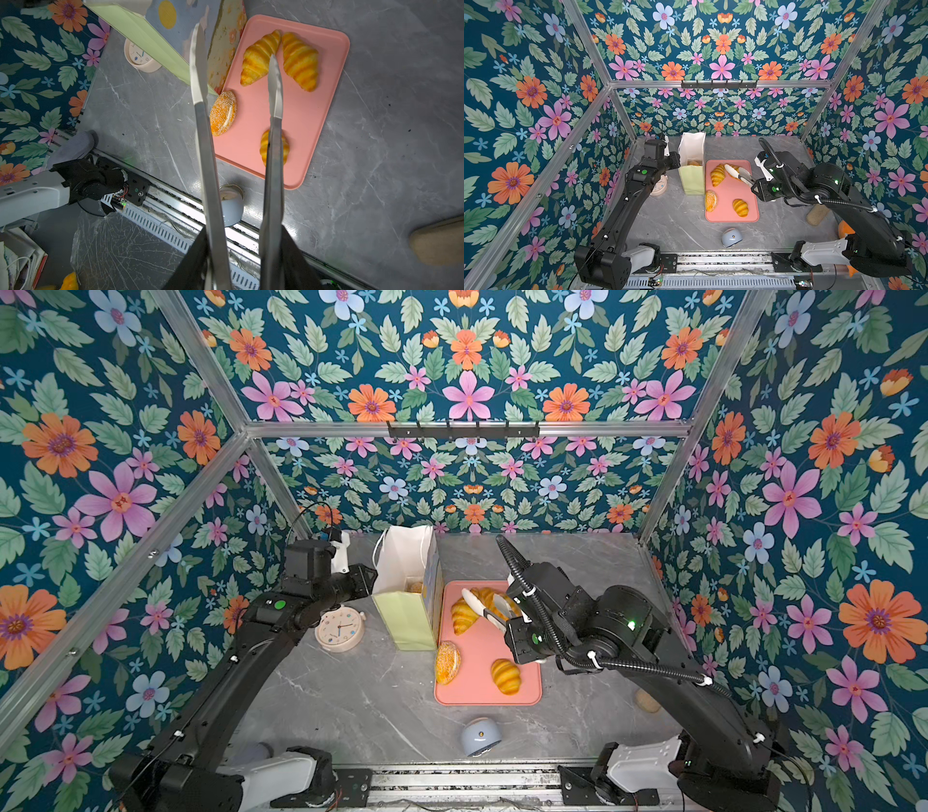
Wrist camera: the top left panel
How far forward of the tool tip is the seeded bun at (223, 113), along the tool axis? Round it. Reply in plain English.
I'd say 32 cm.
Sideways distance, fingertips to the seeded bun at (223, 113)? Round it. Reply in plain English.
From here, 4 cm left.
